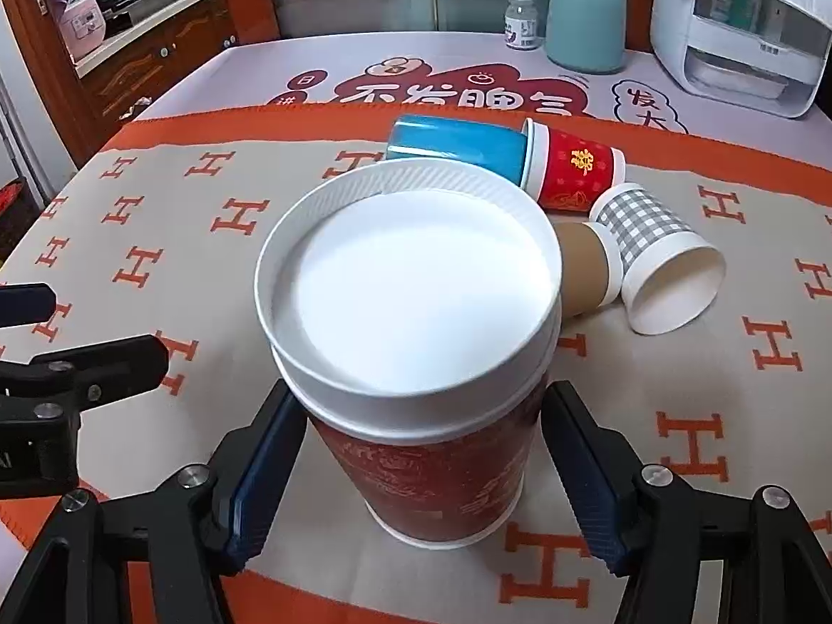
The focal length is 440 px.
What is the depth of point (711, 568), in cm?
15.9
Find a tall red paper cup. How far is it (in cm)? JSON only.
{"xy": [568, 170], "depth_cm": 29.3}
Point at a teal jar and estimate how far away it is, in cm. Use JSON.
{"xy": [588, 2], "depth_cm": 44.0}
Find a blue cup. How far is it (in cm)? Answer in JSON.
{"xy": [493, 147], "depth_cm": 30.6}
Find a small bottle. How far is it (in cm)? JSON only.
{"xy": [520, 21], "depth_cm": 54.3}
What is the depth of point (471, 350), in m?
0.077
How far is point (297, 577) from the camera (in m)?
0.182
